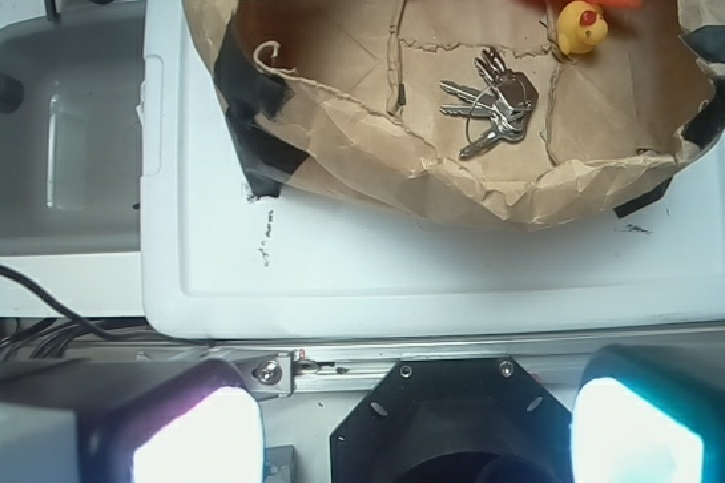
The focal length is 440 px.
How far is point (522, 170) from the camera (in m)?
0.28
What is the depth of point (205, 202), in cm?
28.6
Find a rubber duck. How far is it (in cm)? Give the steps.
Position in the image: (581, 28)
Edge pixels: (582, 1), (582, 55)
Span in pixels = 55 - 1 = 54 px
Actual span ~ 3.2 cm
Distance = focal length * actual span / span in pixels = 440 * 3.2 / 54 = 26.1 cm
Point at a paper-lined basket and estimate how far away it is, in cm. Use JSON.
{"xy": [397, 177], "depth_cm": 16.4}
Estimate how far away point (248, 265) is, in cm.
28.2
